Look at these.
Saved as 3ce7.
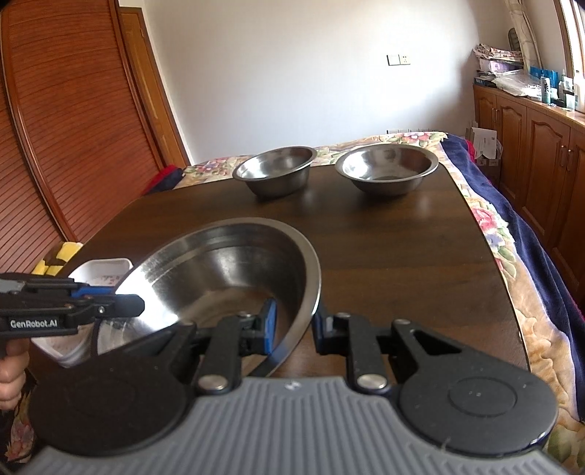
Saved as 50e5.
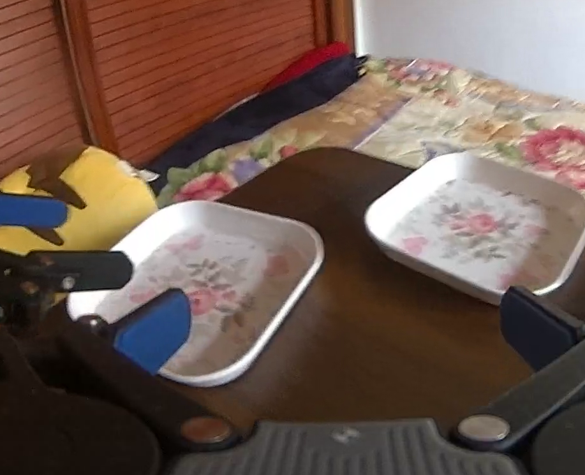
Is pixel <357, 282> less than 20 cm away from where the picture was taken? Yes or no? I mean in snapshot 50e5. No.
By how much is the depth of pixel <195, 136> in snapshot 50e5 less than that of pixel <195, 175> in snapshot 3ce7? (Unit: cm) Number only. 43
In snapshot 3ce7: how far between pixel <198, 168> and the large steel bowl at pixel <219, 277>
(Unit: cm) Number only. 136
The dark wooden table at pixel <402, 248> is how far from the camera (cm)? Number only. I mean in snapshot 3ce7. 23
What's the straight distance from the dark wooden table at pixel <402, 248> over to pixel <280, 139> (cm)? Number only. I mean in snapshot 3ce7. 204
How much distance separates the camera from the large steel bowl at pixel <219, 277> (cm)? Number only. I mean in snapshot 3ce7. 19
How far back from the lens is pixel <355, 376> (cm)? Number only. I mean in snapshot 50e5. 25
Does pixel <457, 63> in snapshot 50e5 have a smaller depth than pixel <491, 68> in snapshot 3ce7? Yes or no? No.
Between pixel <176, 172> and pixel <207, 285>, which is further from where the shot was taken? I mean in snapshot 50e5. pixel <176, 172>
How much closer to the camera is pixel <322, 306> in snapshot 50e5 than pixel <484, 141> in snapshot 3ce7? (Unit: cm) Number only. 112
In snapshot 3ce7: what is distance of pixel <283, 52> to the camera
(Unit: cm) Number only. 164
